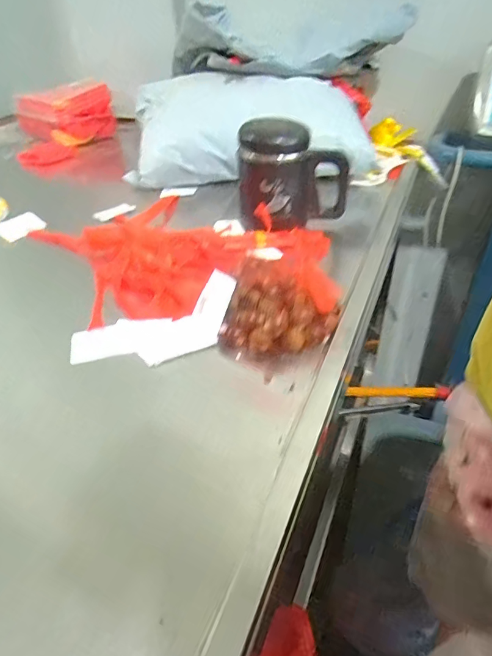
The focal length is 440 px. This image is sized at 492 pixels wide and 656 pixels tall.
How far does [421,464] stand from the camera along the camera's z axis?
3.343 ft

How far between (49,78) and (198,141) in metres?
0.658

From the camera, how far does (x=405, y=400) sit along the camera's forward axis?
114.2 centimetres

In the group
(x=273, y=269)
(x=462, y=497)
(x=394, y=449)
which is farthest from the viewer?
(x=394, y=449)

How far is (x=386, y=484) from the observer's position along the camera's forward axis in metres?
1.010

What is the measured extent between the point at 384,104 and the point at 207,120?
0.524m

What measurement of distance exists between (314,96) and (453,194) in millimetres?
356

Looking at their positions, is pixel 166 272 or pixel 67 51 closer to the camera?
pixel 166 272

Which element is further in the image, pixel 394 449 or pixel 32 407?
pixel 32 407

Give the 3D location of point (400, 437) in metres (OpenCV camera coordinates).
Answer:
(0.377, 0.268, 1.075)

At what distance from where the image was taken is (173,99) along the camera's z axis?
0.778 m

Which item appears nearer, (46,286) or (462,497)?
(462,497)

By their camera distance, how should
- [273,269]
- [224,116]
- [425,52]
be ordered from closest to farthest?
[273,269]
[224,116]
[425,52]

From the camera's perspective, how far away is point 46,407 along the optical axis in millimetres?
1185

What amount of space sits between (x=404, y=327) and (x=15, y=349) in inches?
39.62

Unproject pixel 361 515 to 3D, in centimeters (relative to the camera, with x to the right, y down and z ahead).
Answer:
(25.3, 41.1, 96.4)

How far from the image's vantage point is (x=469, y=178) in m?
0.832

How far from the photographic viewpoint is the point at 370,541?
0.918 m

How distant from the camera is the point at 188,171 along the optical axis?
74.7 centimetres

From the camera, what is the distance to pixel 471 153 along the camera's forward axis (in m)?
0.786

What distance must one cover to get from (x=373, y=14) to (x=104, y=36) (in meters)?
0.608

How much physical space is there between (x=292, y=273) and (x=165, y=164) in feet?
1.329

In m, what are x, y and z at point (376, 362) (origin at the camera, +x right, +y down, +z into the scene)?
(0.355, 0.094, 1.198)
